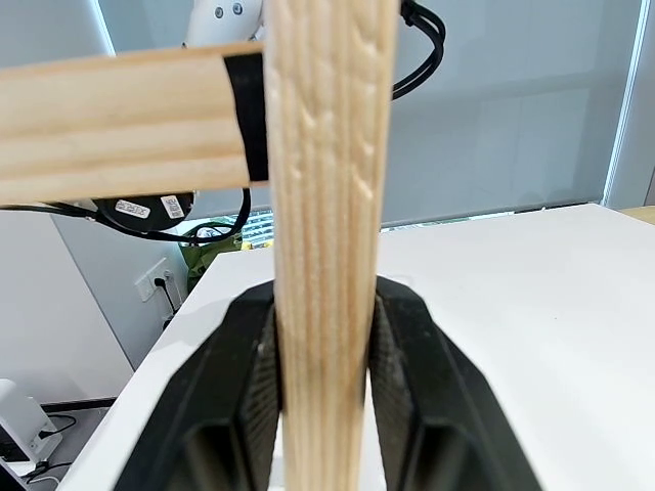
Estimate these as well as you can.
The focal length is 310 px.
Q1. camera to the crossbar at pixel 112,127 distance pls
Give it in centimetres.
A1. 7.4

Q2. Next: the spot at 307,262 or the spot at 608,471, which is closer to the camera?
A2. spot at 307,262

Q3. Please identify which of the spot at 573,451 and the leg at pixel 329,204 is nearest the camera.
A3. leg at pixel 329,204

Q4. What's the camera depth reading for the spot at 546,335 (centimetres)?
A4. 30.0

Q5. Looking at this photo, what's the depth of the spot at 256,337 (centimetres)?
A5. 6.4

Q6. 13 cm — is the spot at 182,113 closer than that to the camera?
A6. Yes.

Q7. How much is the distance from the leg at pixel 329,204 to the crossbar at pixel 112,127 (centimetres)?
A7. 5.6

